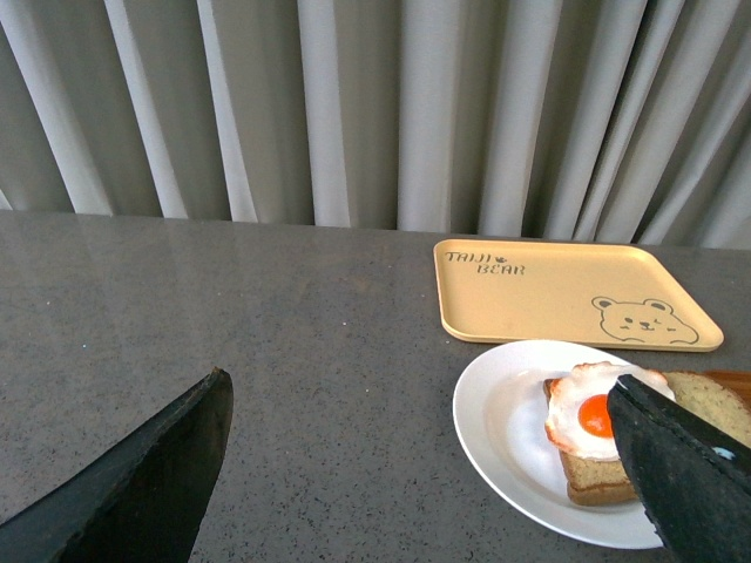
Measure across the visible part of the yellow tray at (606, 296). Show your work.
True size ≈ 30.4 cm
Edge pixels: (438, 288), (694, 300)
Size in pixels = √((694 − 438)² + (300 − 288)²) = 256 px
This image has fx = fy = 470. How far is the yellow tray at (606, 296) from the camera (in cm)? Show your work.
Depth = focal length × true size ÷ size in pixels = 470 × 30.4 ÷ 256 = 55.8 cm
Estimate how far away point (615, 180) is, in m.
0.658
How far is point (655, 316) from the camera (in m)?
0.542
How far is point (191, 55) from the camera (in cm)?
62.8
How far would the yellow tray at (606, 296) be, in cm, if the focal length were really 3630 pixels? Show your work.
Depth = focal length × true size ÷ size in pixels = 3630 × 30.4 ÷ 256 = 431.1 cm
